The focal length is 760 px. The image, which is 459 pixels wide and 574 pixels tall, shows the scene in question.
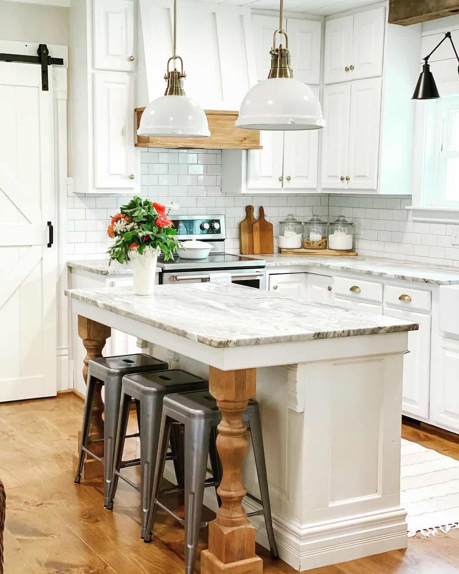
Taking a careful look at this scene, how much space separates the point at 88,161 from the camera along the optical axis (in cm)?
543

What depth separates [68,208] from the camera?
18.8ft

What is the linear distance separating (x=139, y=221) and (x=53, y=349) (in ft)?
7.58

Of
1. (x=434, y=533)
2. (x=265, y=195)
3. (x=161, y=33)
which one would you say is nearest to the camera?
(x=434, y=533)

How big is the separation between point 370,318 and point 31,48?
11.6 ft

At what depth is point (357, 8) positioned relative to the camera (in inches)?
232

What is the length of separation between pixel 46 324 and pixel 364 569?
3.35m

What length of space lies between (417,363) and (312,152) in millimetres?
2118

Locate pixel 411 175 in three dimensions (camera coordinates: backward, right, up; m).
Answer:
(-5.84, 1.39, 0.85)

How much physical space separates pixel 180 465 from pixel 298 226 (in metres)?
3.14

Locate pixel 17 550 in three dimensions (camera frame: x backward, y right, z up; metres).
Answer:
(-3.26, -0.91, -1.13)

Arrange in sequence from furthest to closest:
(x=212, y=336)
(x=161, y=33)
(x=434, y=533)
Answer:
(x=161, y=33) → (x=434, y=533) → (x=212, y=336)

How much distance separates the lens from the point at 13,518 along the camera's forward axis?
11.8ft

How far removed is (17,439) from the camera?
480 cm

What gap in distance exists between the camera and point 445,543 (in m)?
3.38

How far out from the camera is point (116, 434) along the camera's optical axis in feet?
12.2

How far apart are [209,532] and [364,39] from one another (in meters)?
4.10

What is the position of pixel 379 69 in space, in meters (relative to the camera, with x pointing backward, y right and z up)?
(-5.66, 1.12, 1.61)

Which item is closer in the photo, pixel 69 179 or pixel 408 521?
pixel 408 521

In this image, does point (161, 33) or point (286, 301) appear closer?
point (286, 301)

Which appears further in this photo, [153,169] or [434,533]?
[153,169]

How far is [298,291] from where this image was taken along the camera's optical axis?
19.7 feet

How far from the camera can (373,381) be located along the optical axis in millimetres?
3254
